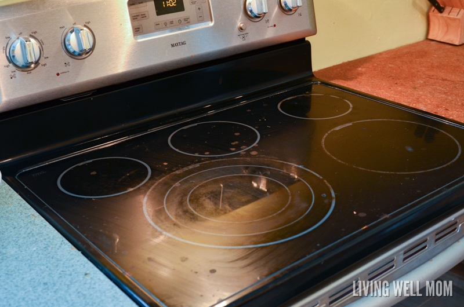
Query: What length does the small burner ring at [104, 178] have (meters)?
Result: 0.153 m
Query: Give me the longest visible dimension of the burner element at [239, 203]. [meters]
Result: 0.278 m
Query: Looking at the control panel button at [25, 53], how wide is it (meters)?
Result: 0.052 m
